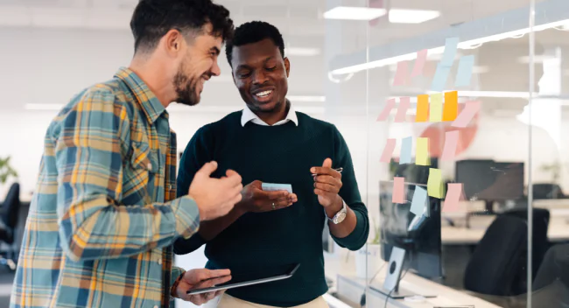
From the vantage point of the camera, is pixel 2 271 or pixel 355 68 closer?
pixel 355 68

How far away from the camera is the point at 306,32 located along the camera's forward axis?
5176 mm

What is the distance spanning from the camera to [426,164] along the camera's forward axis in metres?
2.54

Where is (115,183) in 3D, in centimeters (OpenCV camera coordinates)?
(-30, 5, 110)

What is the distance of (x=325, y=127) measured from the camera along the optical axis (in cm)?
186

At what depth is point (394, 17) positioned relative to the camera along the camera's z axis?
2977 mm

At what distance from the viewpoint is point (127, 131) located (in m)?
1.16

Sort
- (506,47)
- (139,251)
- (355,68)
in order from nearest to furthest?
(139,251) → (506,47) → (355,68)

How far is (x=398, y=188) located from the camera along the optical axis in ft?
9.32

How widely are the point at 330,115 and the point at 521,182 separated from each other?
220 centimetres

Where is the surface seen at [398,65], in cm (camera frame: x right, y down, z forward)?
(53, -42, 287)

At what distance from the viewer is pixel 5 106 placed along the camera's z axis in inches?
251

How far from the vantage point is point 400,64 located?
2850 mm

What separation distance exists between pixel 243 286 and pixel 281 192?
1.05ft

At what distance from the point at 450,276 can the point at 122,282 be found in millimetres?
1704

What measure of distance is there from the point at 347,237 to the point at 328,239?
219 centimetres

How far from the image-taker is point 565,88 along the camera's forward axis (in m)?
1.90

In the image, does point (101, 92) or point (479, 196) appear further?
point (479, 196)

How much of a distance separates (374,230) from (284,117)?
155 centimetres

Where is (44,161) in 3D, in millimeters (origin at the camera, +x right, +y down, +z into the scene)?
(-459, 14, 1170)

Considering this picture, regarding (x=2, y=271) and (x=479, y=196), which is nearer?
(x=479, y=196)

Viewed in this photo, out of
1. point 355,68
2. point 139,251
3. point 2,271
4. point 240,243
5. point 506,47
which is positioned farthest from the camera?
point 2,271

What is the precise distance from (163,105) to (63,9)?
556cm
